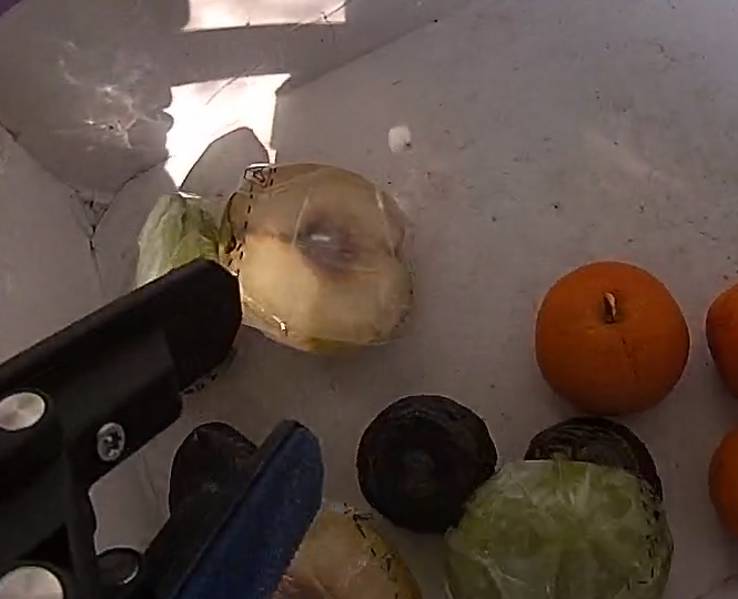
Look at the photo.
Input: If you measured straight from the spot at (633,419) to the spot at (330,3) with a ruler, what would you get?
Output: 19.1 cm
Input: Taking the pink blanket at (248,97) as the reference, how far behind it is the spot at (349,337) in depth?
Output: not in view
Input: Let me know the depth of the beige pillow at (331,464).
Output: no beige pillow visible
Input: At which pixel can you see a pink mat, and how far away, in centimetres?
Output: pink mat not visible
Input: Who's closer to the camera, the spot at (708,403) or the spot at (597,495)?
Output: the spot at (597,495)
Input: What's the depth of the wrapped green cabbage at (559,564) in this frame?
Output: 14.7 cm
